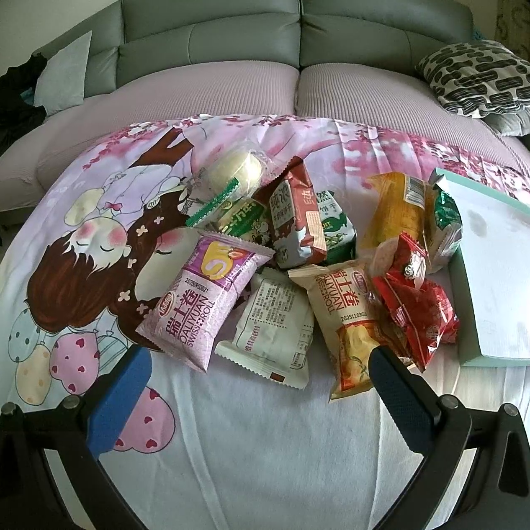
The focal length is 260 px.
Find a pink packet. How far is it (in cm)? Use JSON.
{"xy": [183, 325], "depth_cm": 16.4}
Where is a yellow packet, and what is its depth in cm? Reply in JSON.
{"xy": [400, 211], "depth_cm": 19.0}
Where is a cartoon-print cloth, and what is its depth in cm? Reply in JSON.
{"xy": [225, 447], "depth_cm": 14.5}
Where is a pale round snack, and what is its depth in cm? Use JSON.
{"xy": [242, 166], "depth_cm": 24.0}
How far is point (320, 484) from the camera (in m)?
0.126
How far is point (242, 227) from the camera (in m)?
0.214
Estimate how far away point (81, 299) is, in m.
0.208
